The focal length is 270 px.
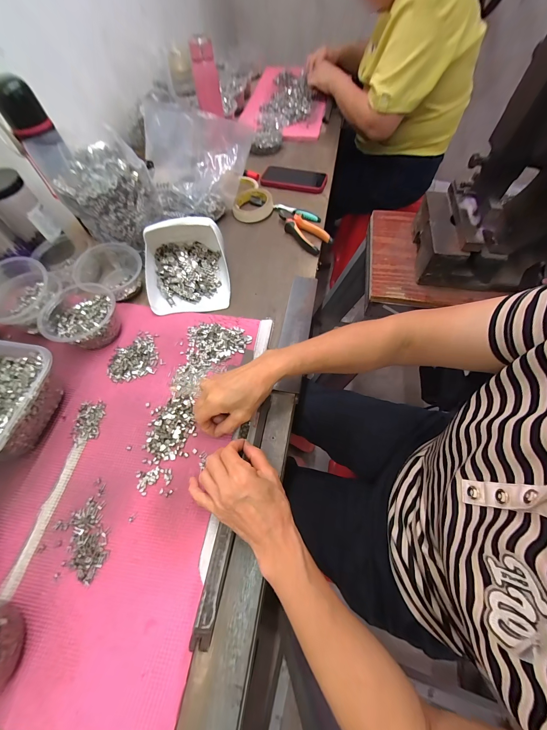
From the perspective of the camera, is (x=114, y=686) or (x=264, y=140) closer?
(x=114, y=686)

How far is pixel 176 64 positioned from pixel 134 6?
15.1cm

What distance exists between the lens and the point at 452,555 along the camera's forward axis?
0.261 m

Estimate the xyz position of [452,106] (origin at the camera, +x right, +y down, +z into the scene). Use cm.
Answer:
(54.3, -78.6, 80.7)

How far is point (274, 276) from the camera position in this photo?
540 millimetres

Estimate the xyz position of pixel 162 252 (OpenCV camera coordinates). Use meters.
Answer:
(-0.227, -0.230, 0.544)

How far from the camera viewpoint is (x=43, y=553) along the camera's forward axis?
1.057ft

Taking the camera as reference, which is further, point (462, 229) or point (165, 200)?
point (165, 200)

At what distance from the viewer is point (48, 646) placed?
0.284 m

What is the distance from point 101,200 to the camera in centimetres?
44.9

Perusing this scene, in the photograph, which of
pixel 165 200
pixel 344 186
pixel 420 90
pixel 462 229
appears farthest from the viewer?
pixel 344 186

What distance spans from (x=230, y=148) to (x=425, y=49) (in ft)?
2.070

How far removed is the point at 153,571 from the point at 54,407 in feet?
0.886

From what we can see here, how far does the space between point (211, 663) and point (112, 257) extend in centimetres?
64.9

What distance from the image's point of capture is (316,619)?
0.248 metres

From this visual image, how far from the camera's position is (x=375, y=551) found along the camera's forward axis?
0.424 m

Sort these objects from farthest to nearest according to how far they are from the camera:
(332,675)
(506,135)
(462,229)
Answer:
(462,229) > (506,135) > (332,675)

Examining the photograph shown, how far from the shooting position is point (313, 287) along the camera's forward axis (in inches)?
20.32

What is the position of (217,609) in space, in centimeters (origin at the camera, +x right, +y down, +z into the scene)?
(-6.3, 27.1, 29.4)

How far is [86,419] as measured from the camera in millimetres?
398

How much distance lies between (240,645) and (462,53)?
135.8 centimetres

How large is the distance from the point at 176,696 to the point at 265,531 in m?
0.179

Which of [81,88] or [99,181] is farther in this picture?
[81,88]
